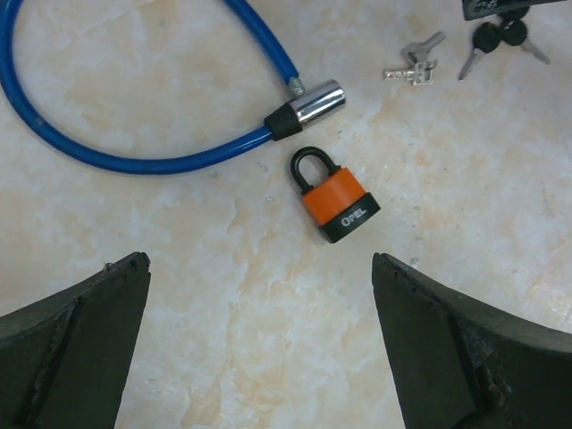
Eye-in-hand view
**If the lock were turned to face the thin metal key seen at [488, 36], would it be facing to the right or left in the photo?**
right

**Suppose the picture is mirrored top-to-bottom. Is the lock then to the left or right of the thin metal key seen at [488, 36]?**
left

